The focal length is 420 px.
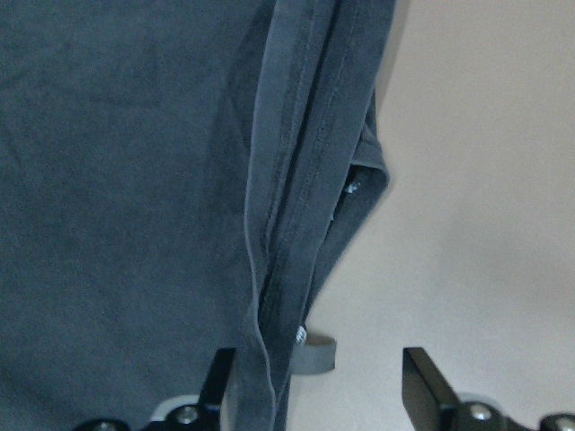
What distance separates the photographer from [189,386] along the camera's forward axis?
233mm

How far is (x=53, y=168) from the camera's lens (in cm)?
24.9

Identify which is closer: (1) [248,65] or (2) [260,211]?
(2) [260,211]

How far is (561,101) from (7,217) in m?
0.38

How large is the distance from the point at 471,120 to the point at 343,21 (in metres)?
0.11

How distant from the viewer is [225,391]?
0.12m

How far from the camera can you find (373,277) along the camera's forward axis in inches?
9.51

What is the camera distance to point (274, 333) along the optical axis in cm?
22.9

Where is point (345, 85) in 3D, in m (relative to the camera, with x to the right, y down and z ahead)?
(0.033, -0.074, 0.239)

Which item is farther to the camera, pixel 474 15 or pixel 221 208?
pixel 474 15

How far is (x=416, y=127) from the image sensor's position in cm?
26.8

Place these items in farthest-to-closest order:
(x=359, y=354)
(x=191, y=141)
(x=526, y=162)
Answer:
(x=526, y=162) > (x=191, y=141) > (x=359, y=354)

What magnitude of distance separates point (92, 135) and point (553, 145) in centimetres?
30.6

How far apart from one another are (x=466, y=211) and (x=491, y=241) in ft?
0.08

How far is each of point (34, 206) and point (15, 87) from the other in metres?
0.07

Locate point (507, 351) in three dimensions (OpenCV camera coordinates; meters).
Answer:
(0.132, 0.083, 0.250)

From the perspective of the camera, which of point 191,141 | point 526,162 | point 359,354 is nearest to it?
point 359,354

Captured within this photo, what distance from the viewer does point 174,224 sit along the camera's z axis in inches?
9.87

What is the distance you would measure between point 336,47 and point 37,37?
0.18 m

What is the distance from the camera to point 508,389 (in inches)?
9.67

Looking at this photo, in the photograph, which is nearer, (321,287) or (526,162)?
(321,287)

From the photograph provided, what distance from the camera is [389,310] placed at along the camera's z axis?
23.9cm

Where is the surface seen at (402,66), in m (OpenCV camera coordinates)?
(0.076, -0.098, 0.276)
